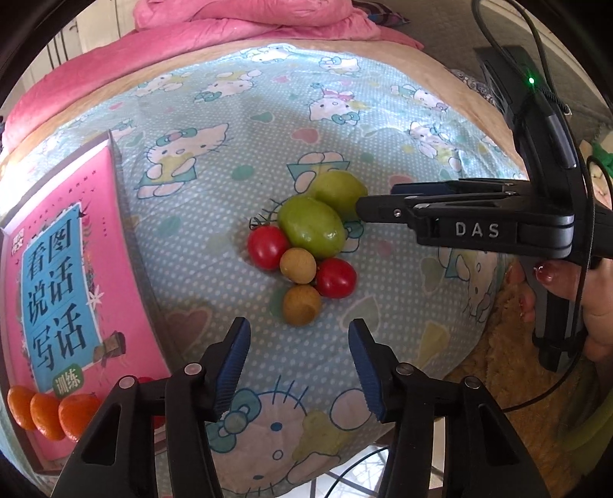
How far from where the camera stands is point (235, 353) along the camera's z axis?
0.306ft

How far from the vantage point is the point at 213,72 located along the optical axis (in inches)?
11.90

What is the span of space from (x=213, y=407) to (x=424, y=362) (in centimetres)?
14.8

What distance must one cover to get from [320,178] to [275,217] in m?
0.049

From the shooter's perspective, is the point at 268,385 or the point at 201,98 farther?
the point at 201,98

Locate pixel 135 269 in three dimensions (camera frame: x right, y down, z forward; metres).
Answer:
(-0.126, 0.005, 0.147)

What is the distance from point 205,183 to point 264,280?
10.6 cm

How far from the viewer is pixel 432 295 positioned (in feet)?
0.547

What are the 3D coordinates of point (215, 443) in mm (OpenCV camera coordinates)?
(-56, 116, 112)

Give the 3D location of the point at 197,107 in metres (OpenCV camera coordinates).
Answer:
(-0.143, -0.213, 0.249)

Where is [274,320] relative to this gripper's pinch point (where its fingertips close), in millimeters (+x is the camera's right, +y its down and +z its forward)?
(-18, 4, 24)

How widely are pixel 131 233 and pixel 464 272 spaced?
11.55 inches

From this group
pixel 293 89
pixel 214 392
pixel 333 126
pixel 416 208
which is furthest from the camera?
pixel 293 89

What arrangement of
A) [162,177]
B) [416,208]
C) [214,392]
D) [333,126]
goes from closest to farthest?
[214,392], [416,208], [162,177], [333,126]

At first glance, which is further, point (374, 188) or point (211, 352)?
point (374, 188)

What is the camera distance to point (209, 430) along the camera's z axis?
0.115m

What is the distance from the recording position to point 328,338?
0.498ft

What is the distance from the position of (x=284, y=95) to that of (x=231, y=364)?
13.32 inches

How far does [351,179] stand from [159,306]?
0.178 meters

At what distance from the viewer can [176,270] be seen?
0.156 meters

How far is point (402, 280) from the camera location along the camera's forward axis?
172mm

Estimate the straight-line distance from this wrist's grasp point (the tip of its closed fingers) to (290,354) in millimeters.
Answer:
29

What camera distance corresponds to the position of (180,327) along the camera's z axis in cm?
14.2

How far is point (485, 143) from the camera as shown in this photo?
292 mm

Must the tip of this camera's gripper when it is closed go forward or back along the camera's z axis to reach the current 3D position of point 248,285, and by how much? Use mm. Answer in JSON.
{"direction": "forward", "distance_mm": 31}

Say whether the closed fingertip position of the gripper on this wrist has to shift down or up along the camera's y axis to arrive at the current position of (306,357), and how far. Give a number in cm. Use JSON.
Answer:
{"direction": "down", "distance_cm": 2.6}
